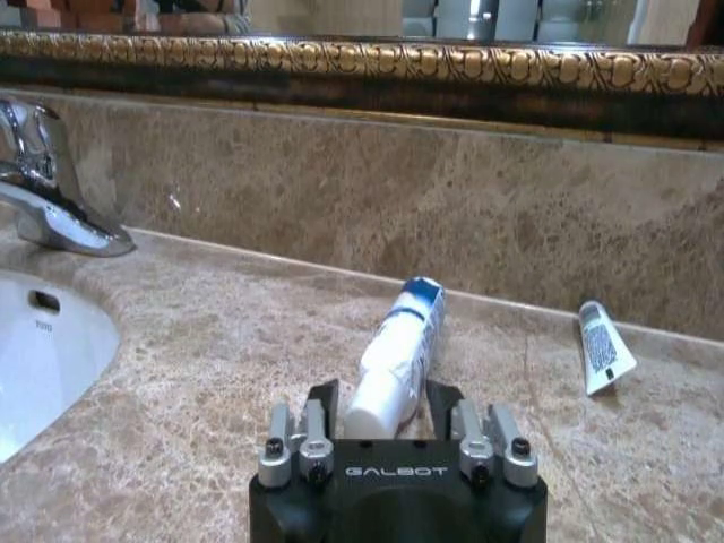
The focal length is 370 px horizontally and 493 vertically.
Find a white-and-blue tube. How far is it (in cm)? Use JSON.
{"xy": [398, 352], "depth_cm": 22.8}
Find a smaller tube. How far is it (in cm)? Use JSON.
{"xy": [603, 345], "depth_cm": 26.9}
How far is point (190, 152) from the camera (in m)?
0.41
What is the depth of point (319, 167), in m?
0.38
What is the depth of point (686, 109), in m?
0.28
